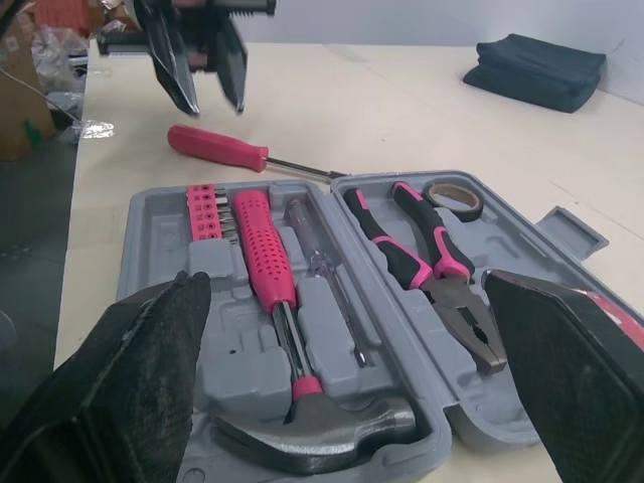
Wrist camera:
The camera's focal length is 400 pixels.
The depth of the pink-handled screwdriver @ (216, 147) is 0.32 m.
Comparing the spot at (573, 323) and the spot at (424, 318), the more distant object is the spot at (424, 318).
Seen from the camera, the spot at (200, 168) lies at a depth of 0.32 m.
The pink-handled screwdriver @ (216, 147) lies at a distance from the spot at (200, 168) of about 0.02 m.
